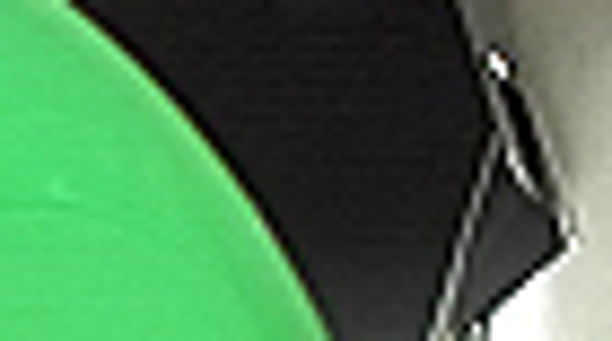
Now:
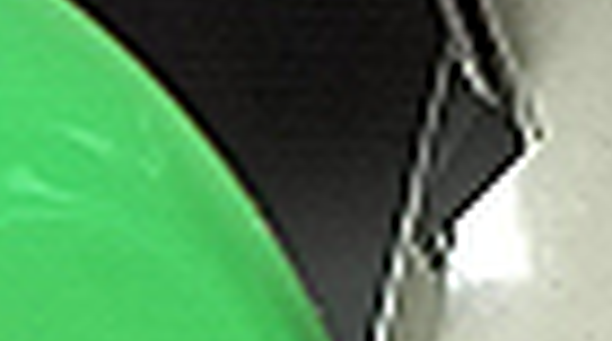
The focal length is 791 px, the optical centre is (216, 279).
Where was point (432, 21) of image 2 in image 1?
[481, 122]
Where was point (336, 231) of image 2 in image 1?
[374, 307]
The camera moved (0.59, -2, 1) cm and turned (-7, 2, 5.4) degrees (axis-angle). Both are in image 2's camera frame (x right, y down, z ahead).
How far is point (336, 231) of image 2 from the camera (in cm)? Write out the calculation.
Match in image 1: (374, 307)
Lens distortion: small
Without the rotation = (374, 307) rotated by (7, -2, -5.4) degrees = (343, 197)
Parallax in y = 197 − 231 = -34 px
Pixels from centre = 197 − 279 = -82 px
Depth = (focal length × move down − pixels from centre × move ahead) ÷ parallax = (791 × (-2) − (-82) × 1) ÷ (-34) = (-1582 − (-82)) ÷ (-34) = -1500 ÷ (-34) = 44.1 cm
